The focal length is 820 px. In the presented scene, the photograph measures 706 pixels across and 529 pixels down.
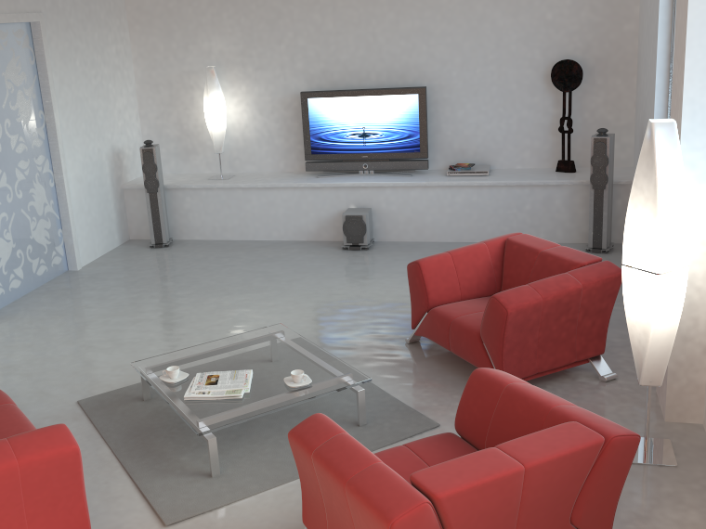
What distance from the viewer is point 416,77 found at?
28.8 ft

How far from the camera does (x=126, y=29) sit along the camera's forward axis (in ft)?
30.4

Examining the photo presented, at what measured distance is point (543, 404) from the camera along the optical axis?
3.59 meters

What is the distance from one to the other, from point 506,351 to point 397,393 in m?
0.77

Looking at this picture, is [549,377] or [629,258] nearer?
[629,258]

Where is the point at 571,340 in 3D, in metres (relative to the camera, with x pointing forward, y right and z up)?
(5.26, 1.38, -0.48)

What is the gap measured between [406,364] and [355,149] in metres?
3.72

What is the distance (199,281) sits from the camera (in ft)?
25.5

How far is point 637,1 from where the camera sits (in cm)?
810

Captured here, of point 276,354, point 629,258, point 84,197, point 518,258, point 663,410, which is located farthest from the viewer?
point 84,197

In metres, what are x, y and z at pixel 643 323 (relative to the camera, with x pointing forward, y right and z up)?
(4.22, 1.46, -0.30)

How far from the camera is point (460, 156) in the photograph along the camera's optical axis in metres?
8.93

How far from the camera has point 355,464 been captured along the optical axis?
10.5 feet

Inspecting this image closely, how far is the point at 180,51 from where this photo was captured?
9.25m

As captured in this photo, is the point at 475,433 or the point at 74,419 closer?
the point at 475,433

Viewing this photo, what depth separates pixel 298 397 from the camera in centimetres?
468

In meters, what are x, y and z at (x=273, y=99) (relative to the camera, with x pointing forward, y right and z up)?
(9.19, -0.89, 1.85)

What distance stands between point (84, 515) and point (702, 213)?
11.3ft

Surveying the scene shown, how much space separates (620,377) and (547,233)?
10.4 ft

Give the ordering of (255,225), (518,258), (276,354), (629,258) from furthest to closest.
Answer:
(255,225)
(518,258)
(276,354)
(629,258)

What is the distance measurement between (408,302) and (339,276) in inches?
39.0

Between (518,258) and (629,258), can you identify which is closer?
(629,258)

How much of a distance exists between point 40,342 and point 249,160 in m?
3.74
